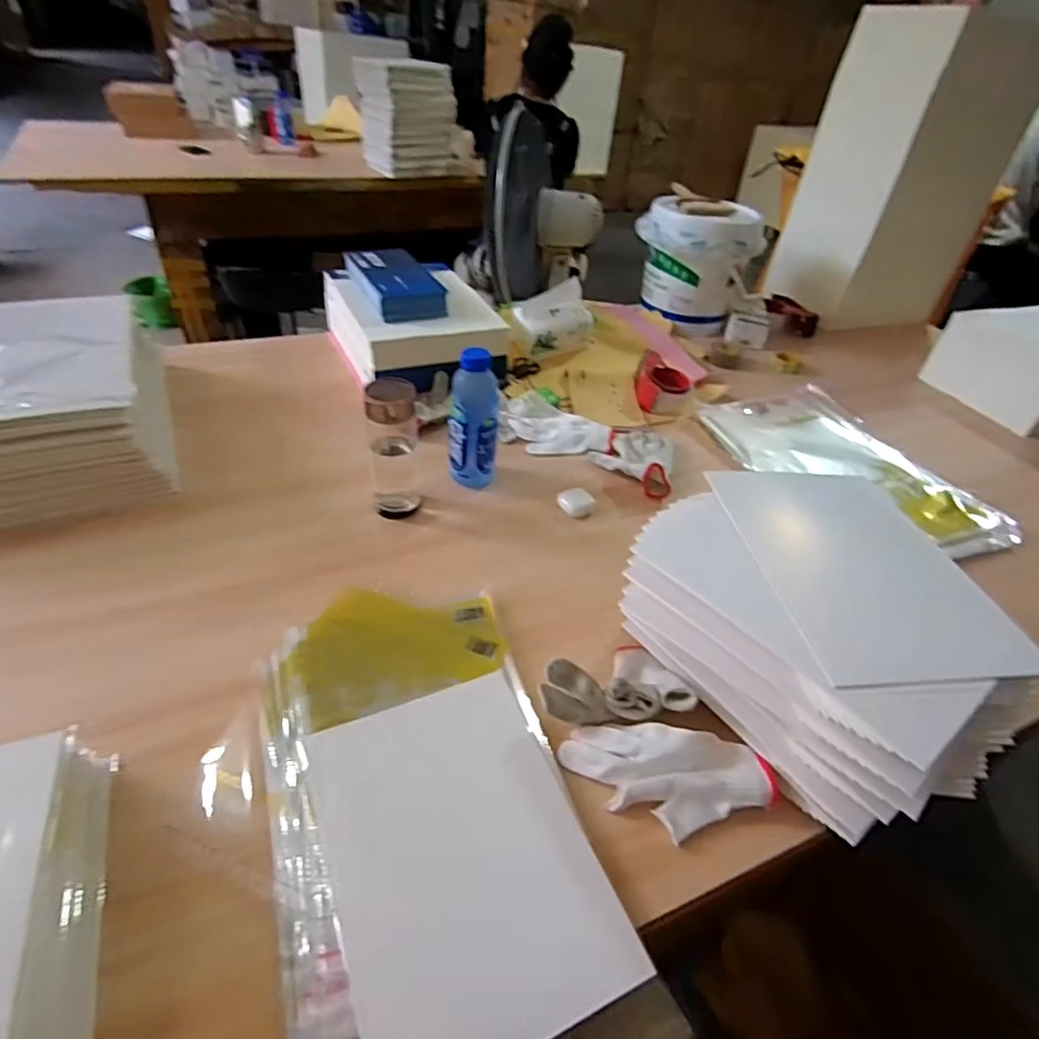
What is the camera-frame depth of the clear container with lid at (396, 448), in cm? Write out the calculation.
Edge pixels: (389, 377), (396, 520)
True size across the view ≈ 19.1 cm
Apparent size = √((396 - 389)² + (520 - 377)²) = 143 px
Focal length ≈ 600 px
Depth = focal length · true size / apparent size = 600 · 19.1 / 143 = 80.1 cm
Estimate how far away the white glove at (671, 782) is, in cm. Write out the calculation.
Edge pixels: (558, 750), (776, 796)
True size across the view ≈ 20.6 cm
Apparent size = √((776 - 558)² + (796 - 750)²) = 223 px
Depth = focal length · true size / apparent size = 600 · 20.6 / 223 = 55.4 cm
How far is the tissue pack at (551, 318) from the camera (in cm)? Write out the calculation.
Edge pixels: (516, 343), (589, 309)
True size across the view ≈ 16.2 cm
Apparent size = √((589 - 516)² + (343 - 309)²) = 81 px
Depth = focal length · true size / apparent size = 600 · 16.2 / 81 = 120.0 cm
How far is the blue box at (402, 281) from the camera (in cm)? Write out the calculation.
Edge pixels: (344, 253), (447, 315)
True size across the view ≈ 22.3 cm
Apparent size = √((447 - 344)² + (315 - 253)²) = 120 px
Depth = focal length · true size / apparent size = 600 · 22.3 / 120 = 111.5 cm
